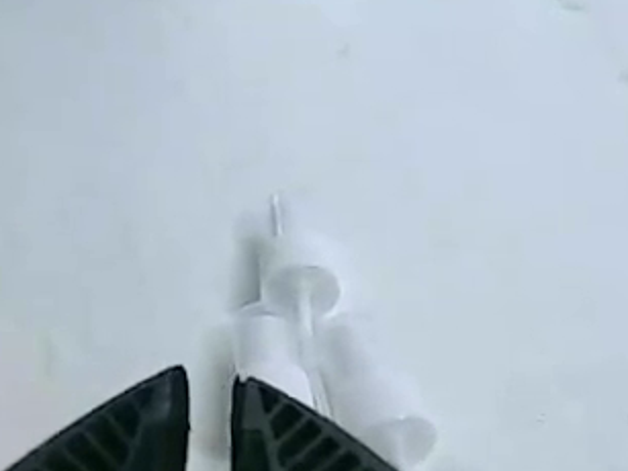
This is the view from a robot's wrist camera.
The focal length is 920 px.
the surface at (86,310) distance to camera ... 28 centimeters.
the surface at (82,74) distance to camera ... 38 centimeters.
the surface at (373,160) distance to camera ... 36 centimeters.
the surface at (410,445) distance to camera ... 24 centimeters.
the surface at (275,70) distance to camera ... 40 centimeters.
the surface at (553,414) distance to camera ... 27 centimeters.
